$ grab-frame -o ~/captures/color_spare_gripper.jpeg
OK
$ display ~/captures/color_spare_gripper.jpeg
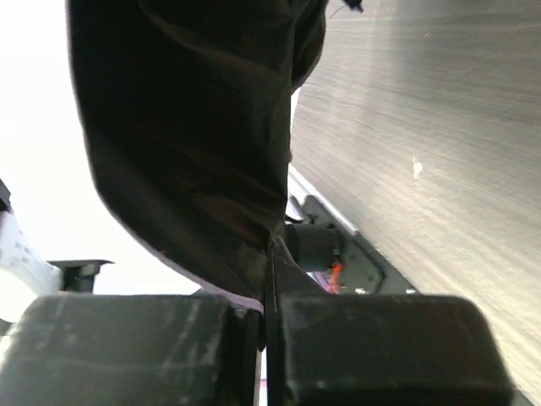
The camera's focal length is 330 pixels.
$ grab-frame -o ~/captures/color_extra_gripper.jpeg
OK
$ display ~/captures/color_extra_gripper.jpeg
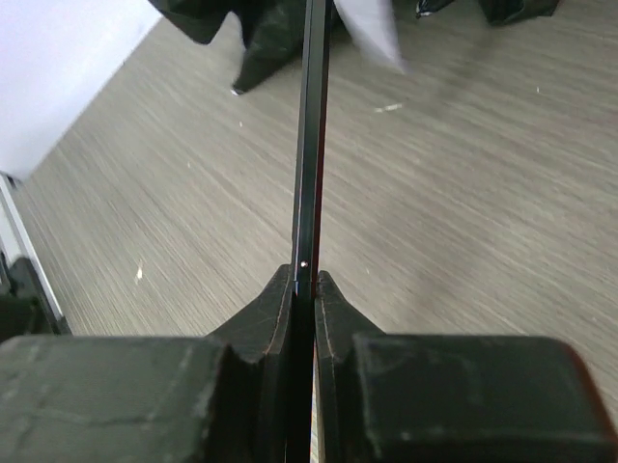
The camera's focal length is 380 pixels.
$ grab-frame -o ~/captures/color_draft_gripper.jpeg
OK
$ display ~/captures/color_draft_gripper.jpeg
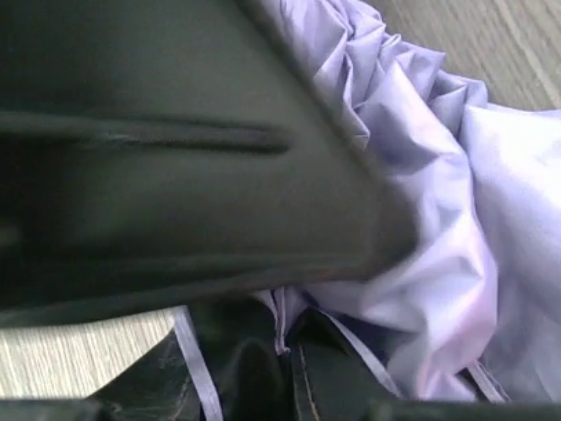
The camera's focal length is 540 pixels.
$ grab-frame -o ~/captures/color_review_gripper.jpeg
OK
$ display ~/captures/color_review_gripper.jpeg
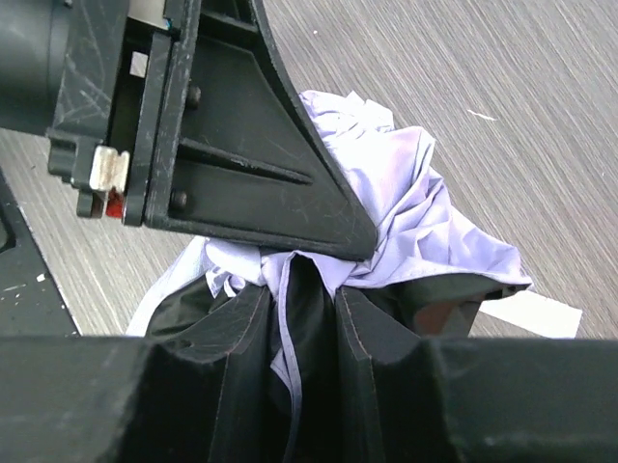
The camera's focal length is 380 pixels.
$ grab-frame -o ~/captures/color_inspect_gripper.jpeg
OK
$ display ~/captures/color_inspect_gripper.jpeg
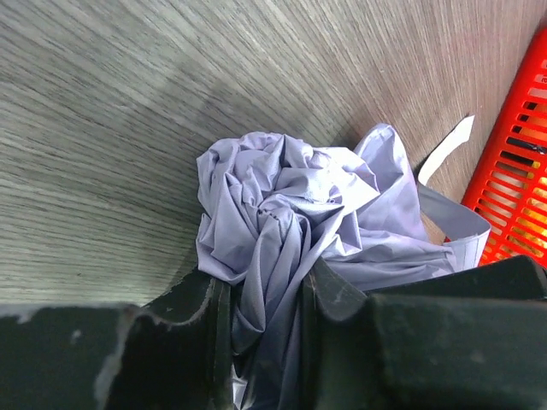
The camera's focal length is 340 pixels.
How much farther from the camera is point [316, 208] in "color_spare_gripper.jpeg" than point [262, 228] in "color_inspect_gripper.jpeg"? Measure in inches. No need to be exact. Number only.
15
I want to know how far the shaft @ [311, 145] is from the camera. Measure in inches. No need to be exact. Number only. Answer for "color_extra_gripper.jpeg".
5
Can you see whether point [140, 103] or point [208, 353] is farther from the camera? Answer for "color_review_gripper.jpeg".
point [140, 103]
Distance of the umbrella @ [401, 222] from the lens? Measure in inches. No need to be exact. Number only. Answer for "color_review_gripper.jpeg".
6
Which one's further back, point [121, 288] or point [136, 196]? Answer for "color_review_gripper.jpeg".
point [121, 288]
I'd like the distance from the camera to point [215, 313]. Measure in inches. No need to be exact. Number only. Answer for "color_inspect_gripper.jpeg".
3
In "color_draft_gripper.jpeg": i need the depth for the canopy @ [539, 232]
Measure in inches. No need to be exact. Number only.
5
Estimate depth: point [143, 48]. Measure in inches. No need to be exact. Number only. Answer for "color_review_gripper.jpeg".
4
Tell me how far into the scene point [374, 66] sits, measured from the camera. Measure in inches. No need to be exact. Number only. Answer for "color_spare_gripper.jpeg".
15
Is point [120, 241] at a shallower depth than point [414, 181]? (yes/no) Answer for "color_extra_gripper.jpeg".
no
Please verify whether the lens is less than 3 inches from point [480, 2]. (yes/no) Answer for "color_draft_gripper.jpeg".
no
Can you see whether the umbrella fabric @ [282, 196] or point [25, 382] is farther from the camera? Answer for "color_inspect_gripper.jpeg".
umbrella fabric @ [282, 196]
